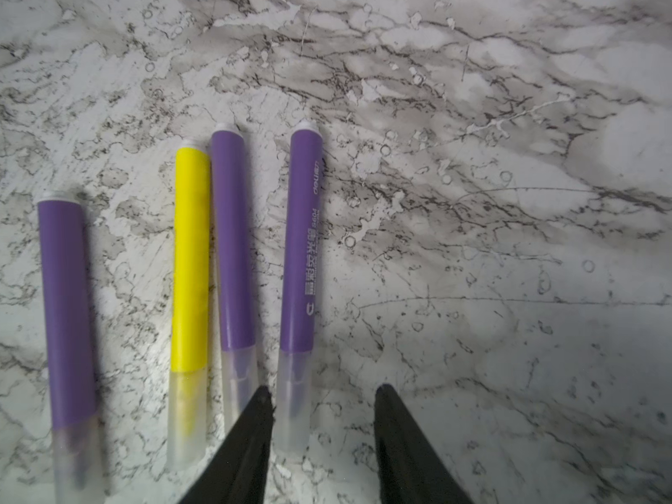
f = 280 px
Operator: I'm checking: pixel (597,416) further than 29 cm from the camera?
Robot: nope
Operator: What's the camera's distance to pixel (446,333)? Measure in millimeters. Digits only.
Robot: 133
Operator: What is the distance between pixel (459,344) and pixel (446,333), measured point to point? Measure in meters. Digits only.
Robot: 0.007
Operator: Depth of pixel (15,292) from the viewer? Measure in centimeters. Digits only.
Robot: 13.4
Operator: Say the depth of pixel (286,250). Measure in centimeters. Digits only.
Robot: 12.7
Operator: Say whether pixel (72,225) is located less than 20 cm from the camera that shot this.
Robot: yep
